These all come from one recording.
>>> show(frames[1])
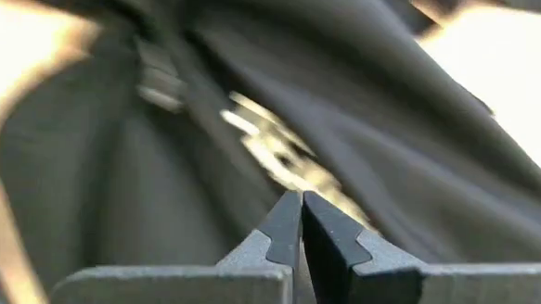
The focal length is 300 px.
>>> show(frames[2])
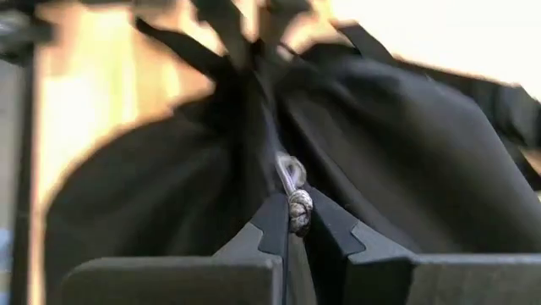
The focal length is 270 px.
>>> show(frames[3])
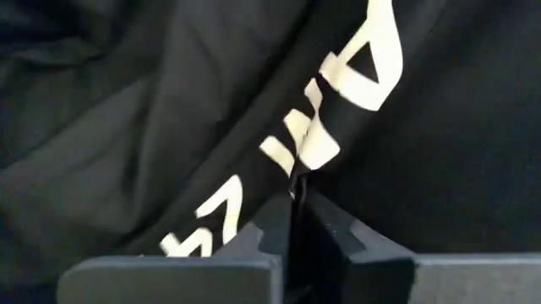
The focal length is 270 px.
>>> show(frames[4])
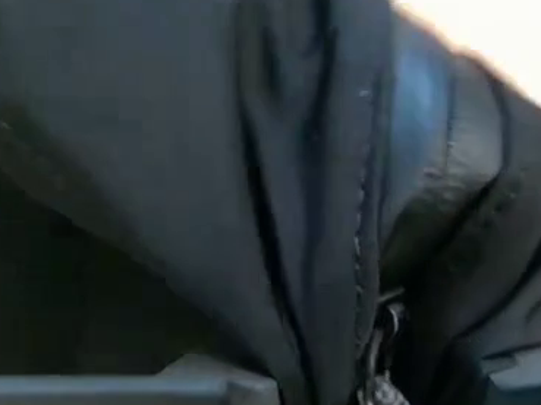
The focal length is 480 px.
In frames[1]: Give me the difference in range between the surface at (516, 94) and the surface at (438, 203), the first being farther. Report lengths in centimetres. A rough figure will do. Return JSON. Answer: {"value_cm": 6}
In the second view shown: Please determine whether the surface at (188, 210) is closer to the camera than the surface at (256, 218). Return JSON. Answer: {"value": false}
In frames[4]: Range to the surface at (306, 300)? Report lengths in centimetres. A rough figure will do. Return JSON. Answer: {"value_cm": 7}
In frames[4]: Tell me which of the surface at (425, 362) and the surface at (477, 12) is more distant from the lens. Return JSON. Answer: {"value": "surface at (477, 12)"}
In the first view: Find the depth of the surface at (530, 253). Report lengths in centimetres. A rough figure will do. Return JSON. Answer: {"value_cm": 18}
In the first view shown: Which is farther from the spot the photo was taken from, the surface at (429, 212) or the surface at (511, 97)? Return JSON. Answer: {"value": "surface at (511, 97)"}
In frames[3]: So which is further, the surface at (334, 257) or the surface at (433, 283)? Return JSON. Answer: {"value": "surface at (334, 257)"}
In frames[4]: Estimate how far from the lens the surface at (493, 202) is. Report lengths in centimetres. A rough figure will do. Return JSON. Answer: {"value_cm": 8}
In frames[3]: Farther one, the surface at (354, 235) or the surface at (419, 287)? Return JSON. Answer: {"value": "surface at (354, 235)"}
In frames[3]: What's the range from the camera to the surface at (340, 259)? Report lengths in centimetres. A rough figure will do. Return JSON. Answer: {"value_cm": 6}
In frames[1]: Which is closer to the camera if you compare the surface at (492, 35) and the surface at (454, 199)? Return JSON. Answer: {"value": "surface at (454, 199)"}
